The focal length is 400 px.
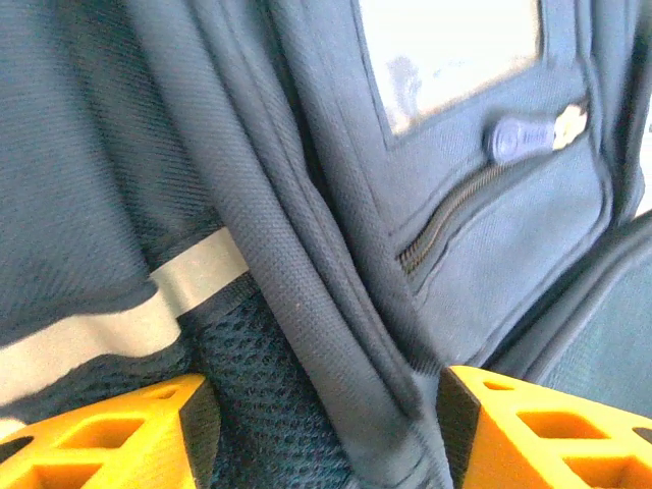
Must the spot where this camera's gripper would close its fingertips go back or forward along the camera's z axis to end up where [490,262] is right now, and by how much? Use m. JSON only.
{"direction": "forward", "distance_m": 0.048}

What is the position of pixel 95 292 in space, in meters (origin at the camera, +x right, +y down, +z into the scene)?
(-0.044, 0.009, 0.077)

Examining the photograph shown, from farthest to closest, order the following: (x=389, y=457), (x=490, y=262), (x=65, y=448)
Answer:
(x=490, y=262)
(x=389, y=457)
(x=65, y=448)

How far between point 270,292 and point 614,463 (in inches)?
2.39

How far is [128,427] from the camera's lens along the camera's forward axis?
0.072m

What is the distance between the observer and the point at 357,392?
8.5 centimetres

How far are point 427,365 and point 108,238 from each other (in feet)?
0.274

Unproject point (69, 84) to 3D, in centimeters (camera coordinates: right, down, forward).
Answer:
(-4.8, -3.1, 7.6)

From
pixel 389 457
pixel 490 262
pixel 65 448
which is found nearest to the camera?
pixel 65 448

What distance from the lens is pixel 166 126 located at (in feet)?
0.263

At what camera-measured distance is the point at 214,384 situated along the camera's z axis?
89mm

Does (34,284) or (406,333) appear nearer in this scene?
(34,284)

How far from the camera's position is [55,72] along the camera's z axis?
0.242ft

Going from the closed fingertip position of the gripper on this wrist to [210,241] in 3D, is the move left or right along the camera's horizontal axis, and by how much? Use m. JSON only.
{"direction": "left", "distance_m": 0.025}

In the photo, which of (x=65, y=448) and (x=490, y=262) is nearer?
(x=65, y=448)

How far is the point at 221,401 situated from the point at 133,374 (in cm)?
1.9

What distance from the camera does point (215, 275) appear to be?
83 mm

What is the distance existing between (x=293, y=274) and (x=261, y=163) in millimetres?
23

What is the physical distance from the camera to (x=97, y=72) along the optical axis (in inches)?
3.07

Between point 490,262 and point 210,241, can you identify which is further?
point 490,262

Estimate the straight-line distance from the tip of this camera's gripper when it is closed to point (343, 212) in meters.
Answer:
0.043

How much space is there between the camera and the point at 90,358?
7.8cm

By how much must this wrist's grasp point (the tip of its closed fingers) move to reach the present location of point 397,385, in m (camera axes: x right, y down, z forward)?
(0.016, -0.002, 0.000)

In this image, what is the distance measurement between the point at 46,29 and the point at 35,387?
67mm

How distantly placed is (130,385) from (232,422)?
0.023 meters

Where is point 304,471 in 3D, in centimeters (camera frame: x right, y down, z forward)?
(-0.4, 5.0, 8.8)

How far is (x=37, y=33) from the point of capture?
0.236 ft
